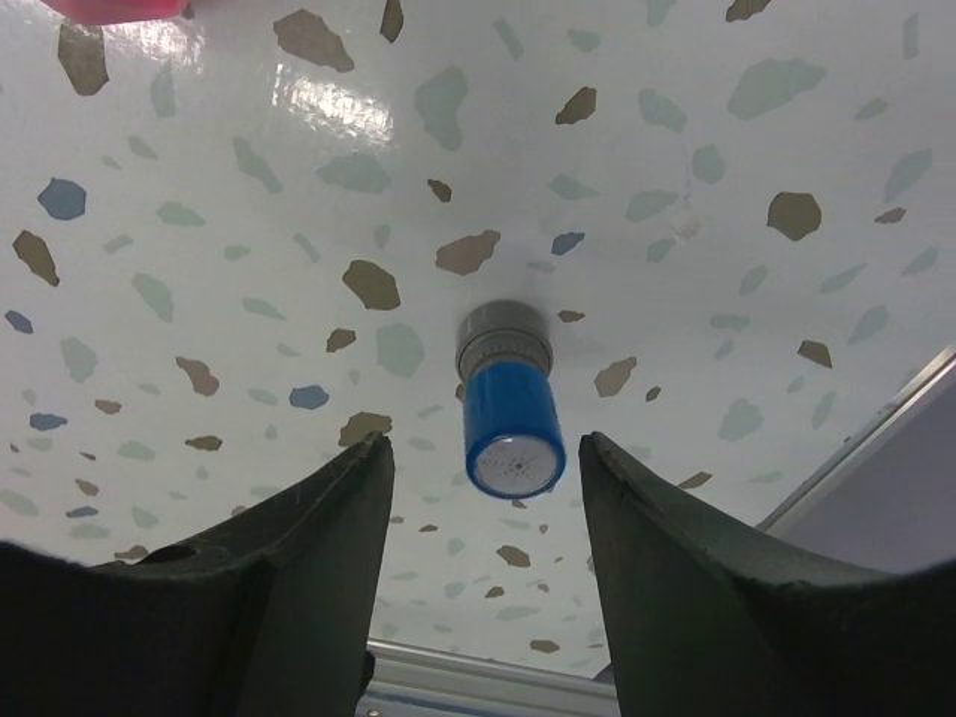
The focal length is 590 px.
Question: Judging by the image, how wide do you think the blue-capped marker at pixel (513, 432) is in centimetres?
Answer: Looks like 2.5 cm.

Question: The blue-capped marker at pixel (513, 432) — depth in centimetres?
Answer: Around 15.5 cm.

